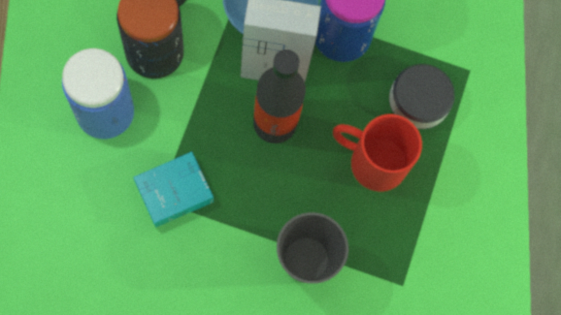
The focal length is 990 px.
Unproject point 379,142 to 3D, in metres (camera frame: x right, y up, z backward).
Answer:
(0.135, 0.020, -1.350)

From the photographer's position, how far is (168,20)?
4.036ft

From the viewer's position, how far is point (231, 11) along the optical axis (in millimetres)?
1371

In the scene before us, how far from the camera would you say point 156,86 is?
1.357 metres

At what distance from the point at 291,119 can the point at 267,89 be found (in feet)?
0.254

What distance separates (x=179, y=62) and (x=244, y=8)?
12.5 centimetres

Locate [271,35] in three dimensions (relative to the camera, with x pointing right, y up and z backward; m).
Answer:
(-0.011, 0.149, -1.211)

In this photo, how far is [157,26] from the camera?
1227 millimetres

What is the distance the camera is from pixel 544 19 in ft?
6.252

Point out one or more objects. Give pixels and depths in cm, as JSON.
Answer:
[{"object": "box", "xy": [173, 189], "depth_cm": 128.9}, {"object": "jar", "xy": [98, 93], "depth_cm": 120.0}, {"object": "can", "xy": [422, 95], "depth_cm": 133.9}]

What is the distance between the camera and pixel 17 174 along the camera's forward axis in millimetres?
1313

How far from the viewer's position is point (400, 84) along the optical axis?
1341 mm

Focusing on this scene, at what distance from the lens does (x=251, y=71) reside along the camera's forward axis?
1.338 m
